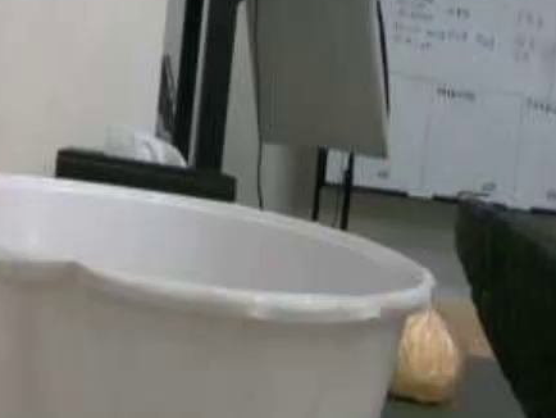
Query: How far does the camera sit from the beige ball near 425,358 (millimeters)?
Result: It's roughly 453 millimeters from the lens.
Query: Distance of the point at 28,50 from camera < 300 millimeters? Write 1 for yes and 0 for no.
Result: 0
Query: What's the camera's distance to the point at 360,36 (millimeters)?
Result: That's 1807 millimeters.
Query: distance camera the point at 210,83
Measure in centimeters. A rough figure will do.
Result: It's about 93 centimeters away.
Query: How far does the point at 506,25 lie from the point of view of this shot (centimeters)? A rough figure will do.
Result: It's roughly 309 centimeters from the lens.
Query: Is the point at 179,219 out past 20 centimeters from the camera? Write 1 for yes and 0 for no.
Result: 1
